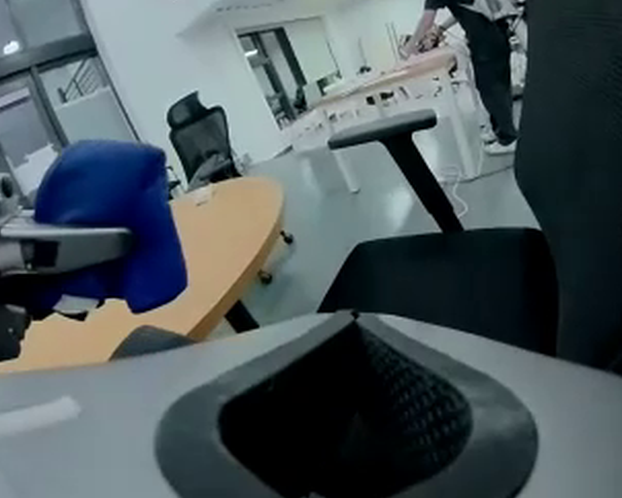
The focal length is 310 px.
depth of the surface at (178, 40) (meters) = 3.85
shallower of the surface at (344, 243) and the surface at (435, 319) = surface at (435, 319)
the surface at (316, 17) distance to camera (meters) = 5.15
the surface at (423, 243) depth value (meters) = 0.68
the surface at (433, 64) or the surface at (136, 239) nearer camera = surface at (136, 239)
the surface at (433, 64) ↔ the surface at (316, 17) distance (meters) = 5.23
